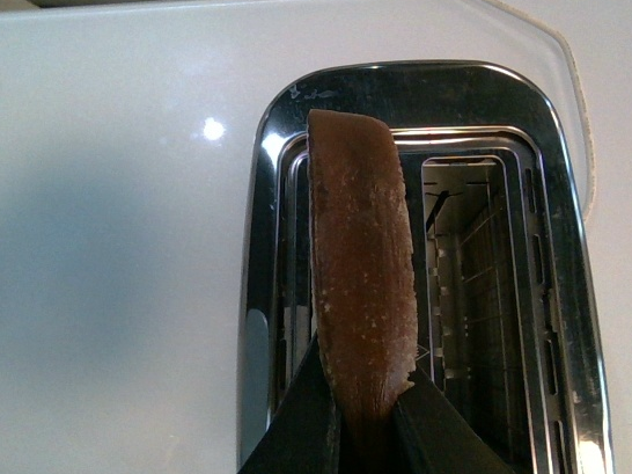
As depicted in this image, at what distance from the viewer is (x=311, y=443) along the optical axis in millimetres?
64

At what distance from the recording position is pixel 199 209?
0.430m

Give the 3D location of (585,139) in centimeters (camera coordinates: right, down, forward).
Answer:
(24.2, -8.8, 41.0)

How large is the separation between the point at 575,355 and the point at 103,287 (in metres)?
0.379

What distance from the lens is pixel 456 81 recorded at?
22.3cm

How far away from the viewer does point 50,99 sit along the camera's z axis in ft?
1.565

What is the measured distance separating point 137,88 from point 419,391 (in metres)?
0.477

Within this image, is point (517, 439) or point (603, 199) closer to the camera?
point (517, 439)

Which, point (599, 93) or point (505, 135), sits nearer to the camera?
point (505, 135)

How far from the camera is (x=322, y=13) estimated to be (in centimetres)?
46.9

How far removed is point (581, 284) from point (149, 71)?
0.442 meters

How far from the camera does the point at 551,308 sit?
0.198 metres

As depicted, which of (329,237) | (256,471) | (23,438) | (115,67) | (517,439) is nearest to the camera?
(256,471)

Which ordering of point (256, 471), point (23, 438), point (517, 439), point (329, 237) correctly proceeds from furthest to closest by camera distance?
point (23, 438) → point (517, 439) → point (329, 237) → point (256, 471)

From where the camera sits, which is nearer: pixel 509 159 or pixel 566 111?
pixel 509 159

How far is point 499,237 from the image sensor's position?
22.4 centimetres

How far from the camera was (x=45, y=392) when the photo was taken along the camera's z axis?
0.401 m

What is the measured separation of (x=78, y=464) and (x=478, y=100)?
0.410m

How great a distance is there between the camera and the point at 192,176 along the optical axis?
0.439 meters

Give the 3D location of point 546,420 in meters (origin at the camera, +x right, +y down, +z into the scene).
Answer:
(0.094, 0.074, 0.187)

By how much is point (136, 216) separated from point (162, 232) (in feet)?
0.106

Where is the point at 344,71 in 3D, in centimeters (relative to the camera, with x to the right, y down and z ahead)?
(1.4, -8.4, 23.3)

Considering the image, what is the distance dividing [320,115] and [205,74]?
411mm
